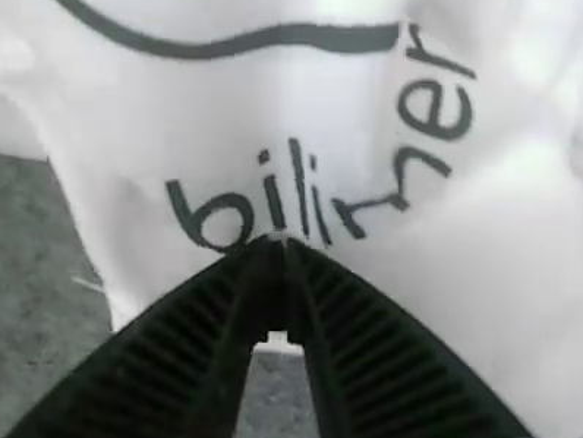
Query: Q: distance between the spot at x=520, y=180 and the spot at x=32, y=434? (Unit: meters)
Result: about 0.104 meters
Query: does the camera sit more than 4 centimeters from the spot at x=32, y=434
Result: yes
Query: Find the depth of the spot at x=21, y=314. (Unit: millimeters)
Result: about 198 millimeters
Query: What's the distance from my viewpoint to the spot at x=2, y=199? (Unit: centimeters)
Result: about 17.4 centimeters
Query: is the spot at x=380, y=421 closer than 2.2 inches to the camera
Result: no
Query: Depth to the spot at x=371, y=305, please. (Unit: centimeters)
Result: about 11.3 centimeters
